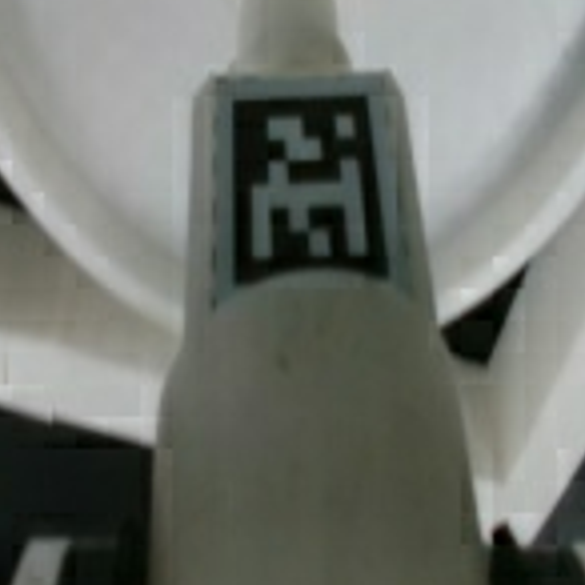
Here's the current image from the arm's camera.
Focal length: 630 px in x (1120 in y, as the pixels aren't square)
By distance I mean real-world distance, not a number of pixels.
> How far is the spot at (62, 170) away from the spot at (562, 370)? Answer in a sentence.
The spot at (562, 370) lies at a distance from the spot at (62, 170) of about 157 millimeters.
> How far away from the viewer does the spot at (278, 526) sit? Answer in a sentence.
By my estimate, the spot at (278, 526) is 67 millimeters from the camera.
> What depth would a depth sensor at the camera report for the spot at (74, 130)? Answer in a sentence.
The depth of the spot at (74, 130) is 190 millimeters.
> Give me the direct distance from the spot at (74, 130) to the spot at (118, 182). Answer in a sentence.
The Euclidean distance from the spot at (74, 130) to the spot at (118, 182) measures 16 millimeters.
